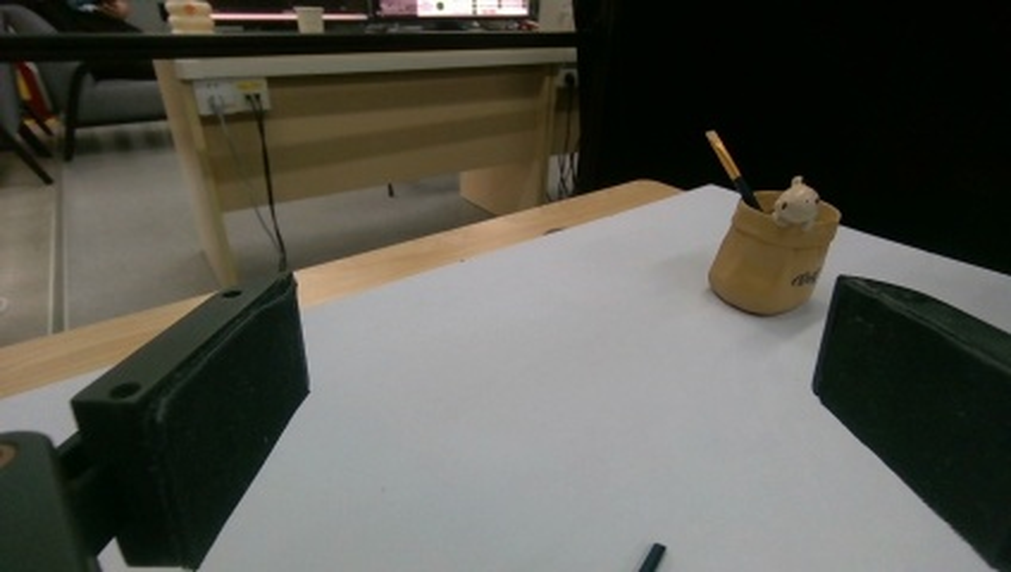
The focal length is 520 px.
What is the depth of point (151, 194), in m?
2.431
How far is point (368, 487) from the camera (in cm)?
25.1
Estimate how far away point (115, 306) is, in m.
1.608
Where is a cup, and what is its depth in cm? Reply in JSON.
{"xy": [771, 256], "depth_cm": 37.9}
